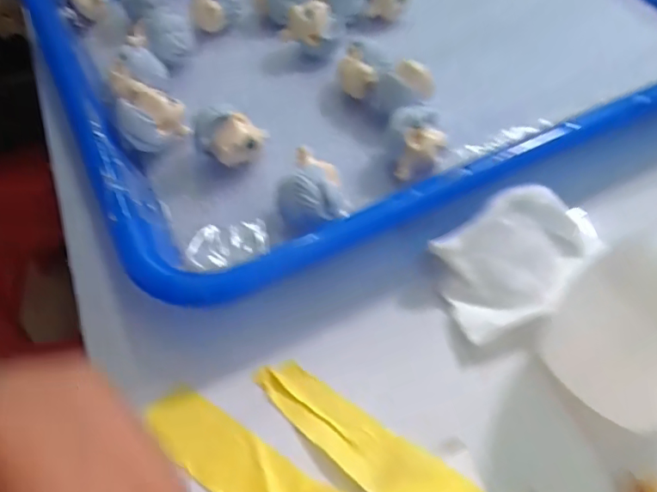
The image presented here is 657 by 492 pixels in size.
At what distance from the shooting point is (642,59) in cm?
27.0

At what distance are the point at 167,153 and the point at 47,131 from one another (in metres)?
0.07

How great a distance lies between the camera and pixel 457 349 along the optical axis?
175mm

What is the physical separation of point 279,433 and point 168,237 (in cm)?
7.9

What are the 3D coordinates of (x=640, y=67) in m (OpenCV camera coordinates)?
(0.160, -0.092, 0.269)

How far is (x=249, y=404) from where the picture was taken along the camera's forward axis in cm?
17.0

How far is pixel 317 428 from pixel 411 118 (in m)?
0.12

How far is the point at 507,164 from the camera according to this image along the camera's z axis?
0.19 meters

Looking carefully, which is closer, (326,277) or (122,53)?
(326,277)

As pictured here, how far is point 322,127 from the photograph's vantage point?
234 mm

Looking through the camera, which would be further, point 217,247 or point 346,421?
point 217,247

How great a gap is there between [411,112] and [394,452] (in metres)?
0.12

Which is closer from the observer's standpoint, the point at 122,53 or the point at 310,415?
the point at 310,415

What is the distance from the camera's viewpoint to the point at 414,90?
0.751ft

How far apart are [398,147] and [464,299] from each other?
0.07 m

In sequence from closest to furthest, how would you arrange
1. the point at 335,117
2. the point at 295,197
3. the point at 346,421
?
1. the point at 346,421
2. the point at 295,197
3. the point at 335,117

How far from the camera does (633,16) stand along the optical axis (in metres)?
0.29

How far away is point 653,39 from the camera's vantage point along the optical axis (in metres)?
0.28

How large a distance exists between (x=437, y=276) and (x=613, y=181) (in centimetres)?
9.7

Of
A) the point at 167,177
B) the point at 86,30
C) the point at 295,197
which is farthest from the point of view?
the point at 86,30

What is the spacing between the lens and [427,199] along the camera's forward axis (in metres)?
0.18

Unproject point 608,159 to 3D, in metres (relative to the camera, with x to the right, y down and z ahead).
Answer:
(0.116, -0.036, 0.217)

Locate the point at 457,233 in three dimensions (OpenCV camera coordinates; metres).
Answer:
(0.046, -0.005, 0.187)
